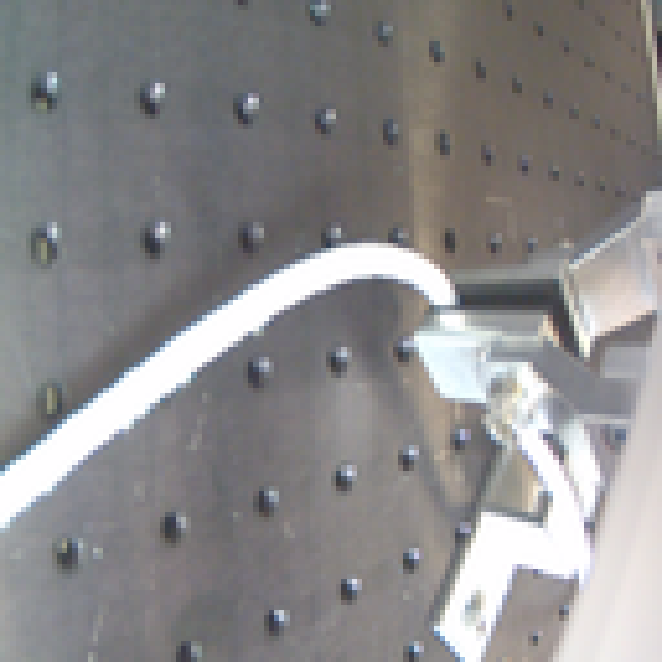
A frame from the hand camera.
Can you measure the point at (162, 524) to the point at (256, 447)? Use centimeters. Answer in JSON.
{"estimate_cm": 2.7}
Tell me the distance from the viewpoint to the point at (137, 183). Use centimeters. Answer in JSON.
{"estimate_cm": 11.6}
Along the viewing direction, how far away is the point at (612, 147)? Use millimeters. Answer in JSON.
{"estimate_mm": 263}
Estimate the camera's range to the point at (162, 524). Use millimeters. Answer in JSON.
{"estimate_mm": 118}
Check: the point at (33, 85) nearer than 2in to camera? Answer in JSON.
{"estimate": false}
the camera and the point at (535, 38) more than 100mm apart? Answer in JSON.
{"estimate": true}
